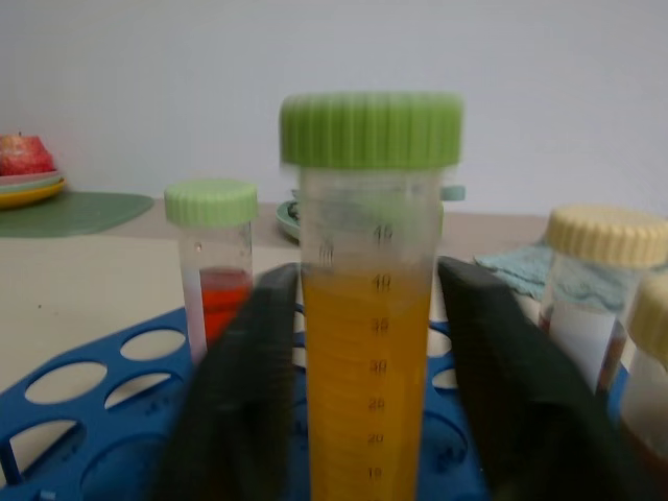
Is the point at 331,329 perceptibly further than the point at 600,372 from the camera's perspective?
No

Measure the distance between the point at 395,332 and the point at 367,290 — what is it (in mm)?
12

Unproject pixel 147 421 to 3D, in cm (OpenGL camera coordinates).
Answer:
(-6.3, -6.0, -14.1)

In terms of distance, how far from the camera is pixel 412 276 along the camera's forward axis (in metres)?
0.085

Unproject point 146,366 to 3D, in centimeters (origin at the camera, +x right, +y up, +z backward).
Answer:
(-7.6, -5.0, -17.0)

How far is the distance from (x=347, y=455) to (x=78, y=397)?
111 millimetres

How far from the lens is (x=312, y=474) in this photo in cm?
11.2

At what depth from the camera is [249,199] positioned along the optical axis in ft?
0.492

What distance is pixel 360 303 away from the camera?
0.281 ft

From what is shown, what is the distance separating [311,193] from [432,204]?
0.025 metres

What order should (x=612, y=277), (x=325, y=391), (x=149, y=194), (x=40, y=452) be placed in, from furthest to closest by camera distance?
(x=149, y=194)
(x=40, y=452)
(x=612, y=277)
(x=325, y=391)

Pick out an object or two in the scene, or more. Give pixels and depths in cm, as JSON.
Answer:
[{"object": "upright yellow-orange tube", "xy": [359, 343], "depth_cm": 8.9}]

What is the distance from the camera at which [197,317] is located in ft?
0.520

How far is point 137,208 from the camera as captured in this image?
22.31 inches

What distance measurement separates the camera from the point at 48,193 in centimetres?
56.5

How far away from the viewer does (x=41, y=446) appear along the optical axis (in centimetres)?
18.2

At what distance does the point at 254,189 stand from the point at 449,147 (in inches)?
3.62

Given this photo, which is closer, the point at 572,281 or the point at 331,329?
the point at 331,329
